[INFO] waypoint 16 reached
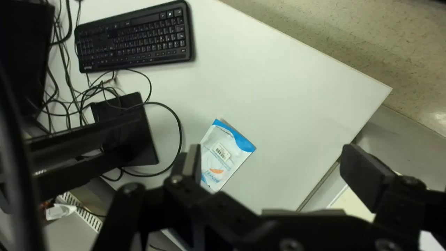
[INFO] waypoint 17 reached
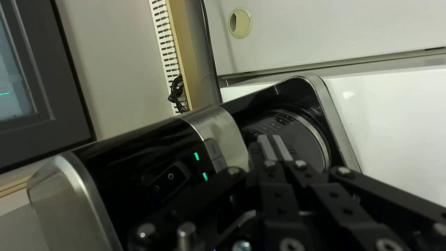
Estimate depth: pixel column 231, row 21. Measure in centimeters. 61.3
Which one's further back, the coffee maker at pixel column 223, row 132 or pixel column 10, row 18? pixel column 10, row 18
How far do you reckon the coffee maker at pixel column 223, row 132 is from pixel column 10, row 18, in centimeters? 39.4
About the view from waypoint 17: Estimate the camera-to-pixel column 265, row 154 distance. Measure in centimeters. 14.4
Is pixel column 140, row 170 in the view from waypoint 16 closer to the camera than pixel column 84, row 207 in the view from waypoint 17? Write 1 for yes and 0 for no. 0
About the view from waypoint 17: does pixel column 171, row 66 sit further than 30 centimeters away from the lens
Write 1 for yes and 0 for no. 1
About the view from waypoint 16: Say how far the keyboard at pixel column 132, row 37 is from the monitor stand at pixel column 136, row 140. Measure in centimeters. 33.9
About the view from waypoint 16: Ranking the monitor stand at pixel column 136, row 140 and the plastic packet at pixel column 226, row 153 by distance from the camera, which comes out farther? monitor stand
